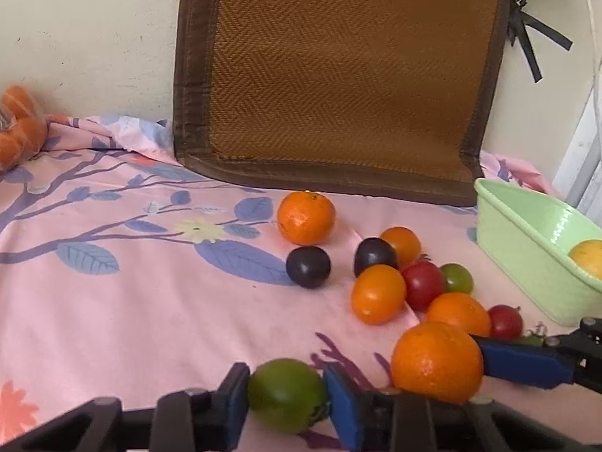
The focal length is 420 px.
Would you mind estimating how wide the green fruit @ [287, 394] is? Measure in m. Approx. 0.026 meters.
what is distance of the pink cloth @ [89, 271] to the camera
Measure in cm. Approx. 20.4 centimeters.
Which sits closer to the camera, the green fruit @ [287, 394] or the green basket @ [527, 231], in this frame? The green fruit.
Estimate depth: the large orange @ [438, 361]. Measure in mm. Approx. 154 millimeters.
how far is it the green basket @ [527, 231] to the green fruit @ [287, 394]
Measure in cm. Approx. 23.9 centimeters.
